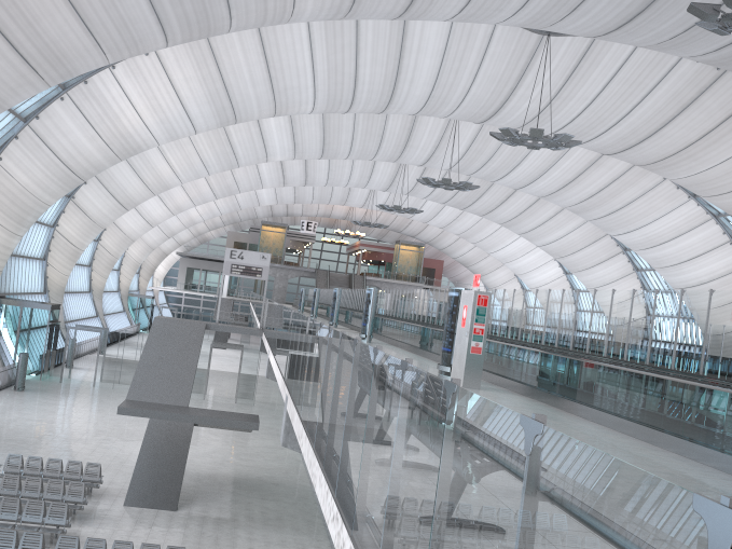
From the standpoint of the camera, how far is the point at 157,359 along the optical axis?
28.1 meters

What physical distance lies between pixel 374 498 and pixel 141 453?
25.2m

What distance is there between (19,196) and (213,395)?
1599cm

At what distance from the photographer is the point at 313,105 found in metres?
48.8

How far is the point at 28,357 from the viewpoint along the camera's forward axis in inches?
1994

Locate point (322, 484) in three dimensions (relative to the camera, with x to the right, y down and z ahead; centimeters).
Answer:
(-33, 159, 721)

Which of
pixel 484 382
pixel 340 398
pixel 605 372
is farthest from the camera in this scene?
pixel 484 382

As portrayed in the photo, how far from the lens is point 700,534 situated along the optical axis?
1.52 metres

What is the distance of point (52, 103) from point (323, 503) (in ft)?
127

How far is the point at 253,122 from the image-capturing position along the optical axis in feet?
202

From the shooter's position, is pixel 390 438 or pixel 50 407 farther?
pixel 50 407

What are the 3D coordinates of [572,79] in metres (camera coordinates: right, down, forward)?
(9.79, -9.23, 45.46)

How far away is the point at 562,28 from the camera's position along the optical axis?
3481cm

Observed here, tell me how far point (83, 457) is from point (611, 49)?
28694mm

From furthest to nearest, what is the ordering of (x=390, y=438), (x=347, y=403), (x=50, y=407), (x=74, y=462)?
(x=50, y=407) → (x=74, y=462) → (x=347, y=403) → (x=390, y=438)

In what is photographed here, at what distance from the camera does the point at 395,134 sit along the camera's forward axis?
210 ft

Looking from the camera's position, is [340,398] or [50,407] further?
[50,407]

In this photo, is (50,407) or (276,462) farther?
(50,407)

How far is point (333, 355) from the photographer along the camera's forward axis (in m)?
7.56

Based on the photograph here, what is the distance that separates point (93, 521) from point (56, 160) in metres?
25.4

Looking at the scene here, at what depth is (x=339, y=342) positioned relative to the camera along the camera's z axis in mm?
7288

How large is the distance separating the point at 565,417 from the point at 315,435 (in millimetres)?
7054

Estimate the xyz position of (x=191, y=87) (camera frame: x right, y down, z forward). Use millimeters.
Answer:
(-8101, -8647, 44286)
